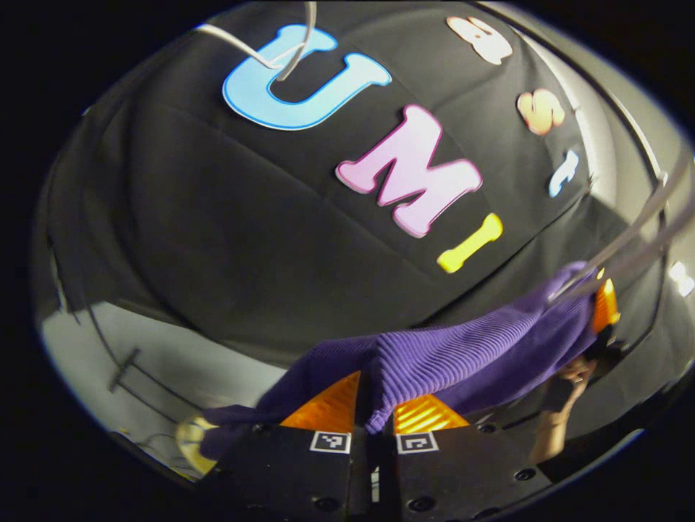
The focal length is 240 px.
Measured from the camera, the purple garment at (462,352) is 4.8 inches away.
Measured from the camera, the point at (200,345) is 32.0 inches away.
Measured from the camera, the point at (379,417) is 3.6 inches away.
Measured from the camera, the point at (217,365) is 32.0 inches away.
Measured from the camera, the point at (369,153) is 19.3 inches away.
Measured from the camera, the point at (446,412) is 3.5 inches away.
